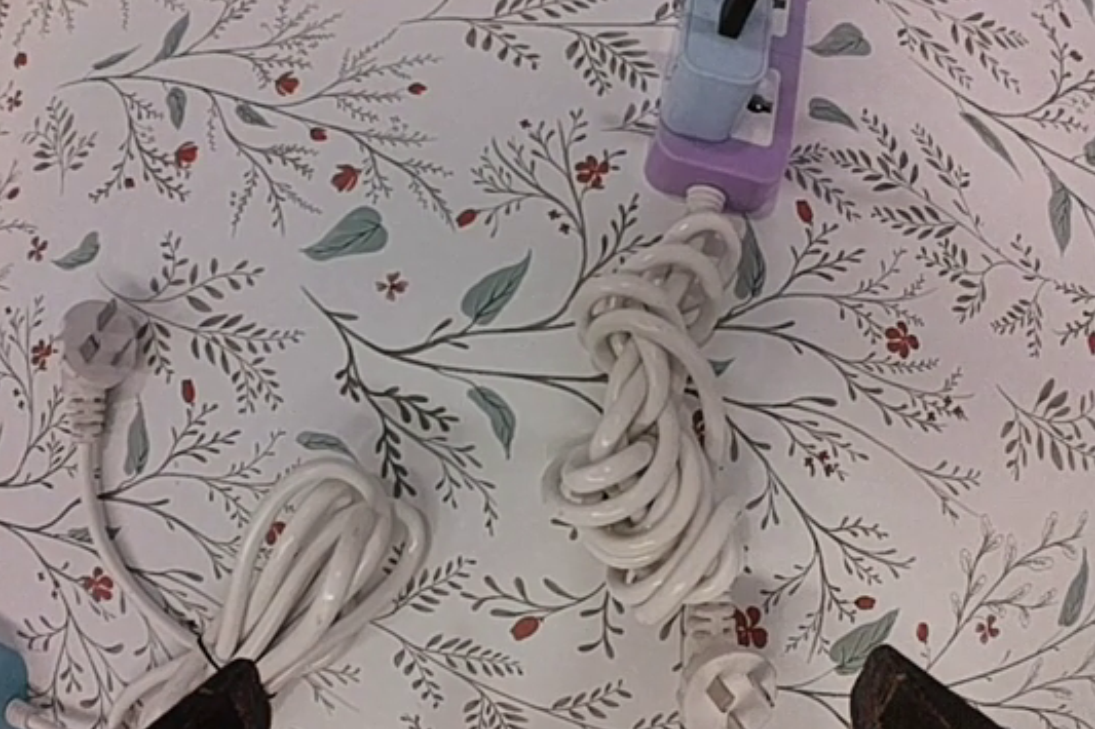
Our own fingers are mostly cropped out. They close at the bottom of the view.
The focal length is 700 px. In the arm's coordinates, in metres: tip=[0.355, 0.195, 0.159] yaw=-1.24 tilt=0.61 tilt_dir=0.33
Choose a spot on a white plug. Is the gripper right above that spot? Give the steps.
White plug: pixel (728, 682)
Going straight down, the gripper lands at: (558, 563)
Offset right in the picture ≈ 0.054 m
Offset up in the picture ≈ -0.037 m
Picture right, in the arm's axes = (cos(yaw), sin(yaw)) = (cos(-1.24), sin(-1.24)) = (0.325, -0.946)
Picture up, in the arm's axes = (-sin(yaw), cos(yaw)) = (0.946, 0.325)
Move = offset right × picture right + offset up × picture up = 0.054 × (0.325, -0.946) + (-0.037) × (0.946, 0.325) = (-0.017, -0.063) m
Target = tip + move = (0.355, 0.195) + (-0.017, -0.063) = (0.338, 0.132) m
Length of the move = √((-0.017)² + (-0.063)²) = 0.065 m
Lined up (within 0.02 m)? 0.065 ≥ 0.02, so no
